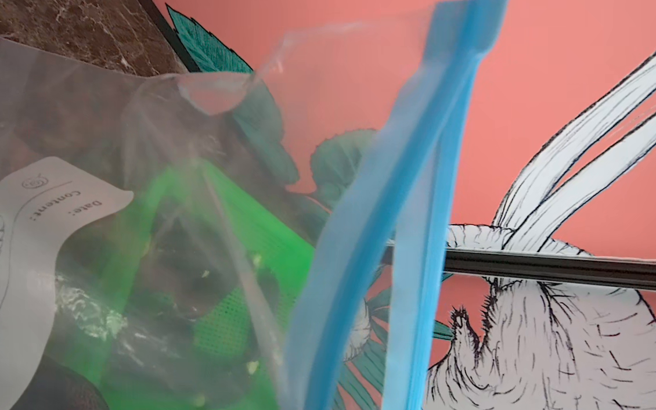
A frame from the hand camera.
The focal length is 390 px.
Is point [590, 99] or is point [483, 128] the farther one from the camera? point [483, 128]
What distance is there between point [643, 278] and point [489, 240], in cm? 23.6
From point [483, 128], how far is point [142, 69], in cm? 42.8
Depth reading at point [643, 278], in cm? 64.5
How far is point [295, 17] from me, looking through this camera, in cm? 48.0
